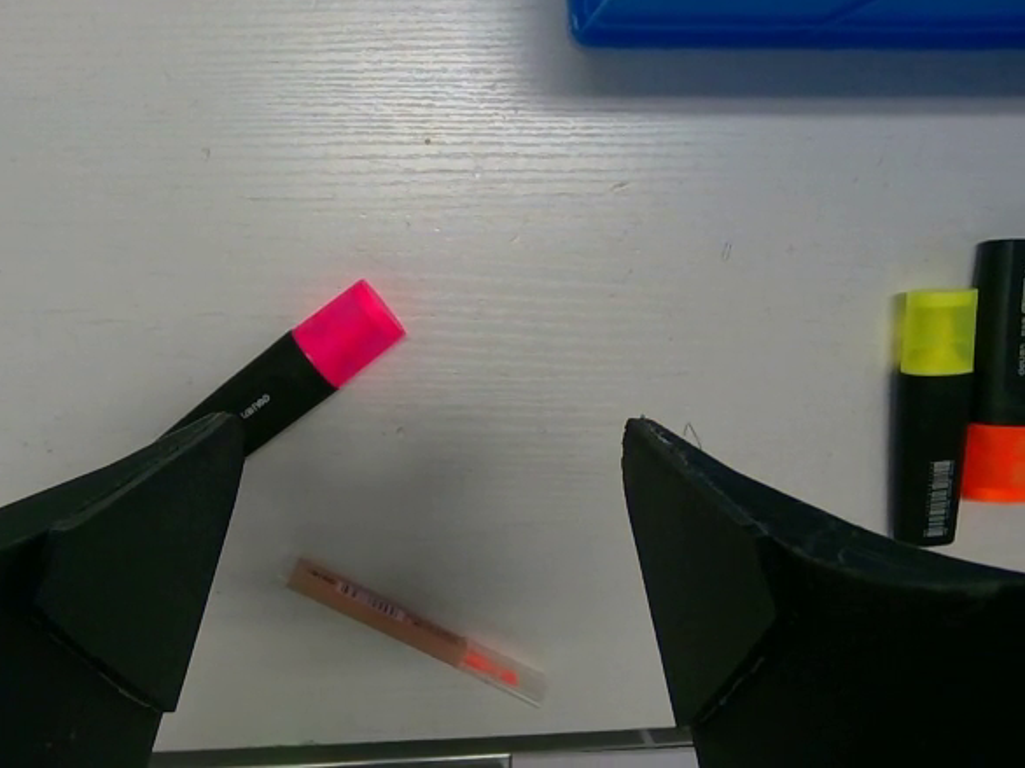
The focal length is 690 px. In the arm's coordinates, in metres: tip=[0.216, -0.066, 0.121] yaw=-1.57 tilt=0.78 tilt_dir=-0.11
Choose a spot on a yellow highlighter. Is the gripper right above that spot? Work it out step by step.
Yellow highlighter: at (927, 436)
Spot straight below the gripper: (410, 365)
Offset right in the image: about 0.202 m
Offset up in the image: about -0.029 m
Image right, in the arm's axes = (cos(yaw), sin(yaw)) = (cos(-1.57), sin(-1.57)) = (0.001, -1.000)
Image up, in the arm's axes = (-sin(yaw), cos(yaw)) = (1.000, 0.001)
Move = offset right * image right + offset up * image up = 0.202 * (0.001, -1.000) + (-0.029) * (1.000, 0.001) = (-0.029, -0.202) m
Target = tip + move = (0.216, -0.066) + (-0.029, -0.202) = (0.187, -0.268) m
Distance to move = sqrt((-0.029)^2 + (-0.202)^2) = 0.204 m
Lined up (within 0.02 m)? 0.204 >= 0.02, so no
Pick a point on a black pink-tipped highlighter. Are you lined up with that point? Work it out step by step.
Black pink-tipped highlighter: at (299, 364)
Spot straight below the gripper: (410, 365)
Offset right in the image: about -0.040 m
Offset up in the image: about 0.003 m
Image right, in the arm's axes = (cos(yaw), sin(yaw)) = (cos(-1.57), sin(-1.57)) = (0.001, -1.000)
Image up, in the arm's axes = (-sin(yaw), cos(yaw)) = (1.000, 0.001)
Move = offset right * image right + offset up * image up = -0.040 * (0.001, -1.000) + 0.003 * (1.000, 0.001) = (0.003, 0.040) m
Target = tip + move = (0.216, -0.066) + (0.003, 0.040) = (0.219, -0.026) m
Distance to move = sqrt(0.003^2 + 0.040^2) = 0.040 m
Lined up (within 0.02 m)? 0.040 >= 0.02, so no
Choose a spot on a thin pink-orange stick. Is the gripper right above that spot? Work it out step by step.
Thin pink-orange stick: at (415, 632)
Spot straight below the gripper: (410, 365)
Offset right in the image: about 0.000 m
Offset up in the image: about -0.105 m
Image right, in the arm's axes = (cos(yaw), sin(yaw)) = (cos(-1.57), sin(-1.57)) = (0.001, -1.000)
Image up, in the arm's axes = (-sin(yaw), cos(yaw)) = (1.000, 0.001)
Move = offset right * image right + offset up * image up = 0.000 * (0.001, -1.000) + (-0.105) * (1.000, 0.001) = (-0.105, 0.000) m
Target = tip + move = (0.216, -0.066) + (-0.105, 0.000) = (0.111, -0.066) m
Distance to move = sqrt((-0.105)^2 + 0.000^2) = 0.105 m
Lined up (within 0.02 m)? 0.105 >= 0.02, so no
